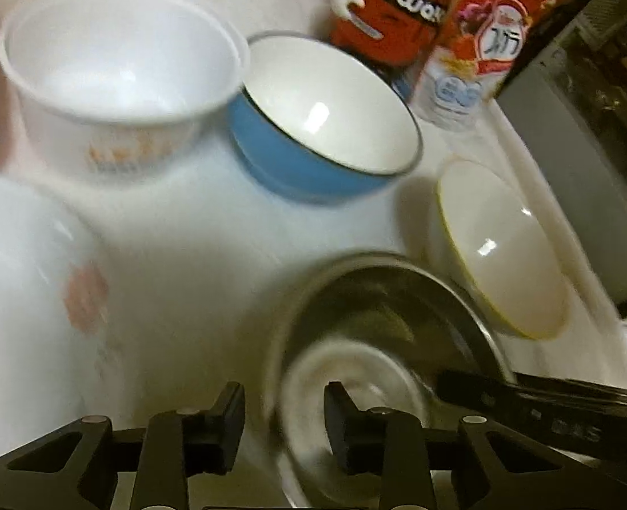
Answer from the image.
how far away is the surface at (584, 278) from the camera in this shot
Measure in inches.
16.6 inches

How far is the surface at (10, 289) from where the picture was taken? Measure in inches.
7.0 inches

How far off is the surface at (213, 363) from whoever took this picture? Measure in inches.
8.5 inches

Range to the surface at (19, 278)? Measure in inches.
7.2 inches

